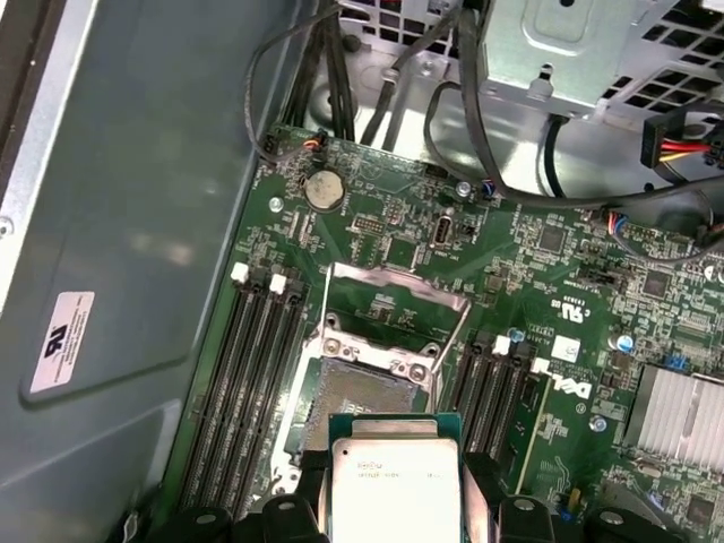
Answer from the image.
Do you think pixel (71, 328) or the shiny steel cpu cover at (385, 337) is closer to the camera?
pixel (71, 328)
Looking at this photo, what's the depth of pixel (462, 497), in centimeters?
about 13.5 centimeters
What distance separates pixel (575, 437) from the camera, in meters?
about 0.231 meters
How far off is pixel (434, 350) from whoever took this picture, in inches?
about 9.3 inches
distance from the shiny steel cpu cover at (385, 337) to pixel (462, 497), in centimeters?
about 10.9 centimeters
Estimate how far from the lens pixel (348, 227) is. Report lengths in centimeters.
about 24.0 centimeters
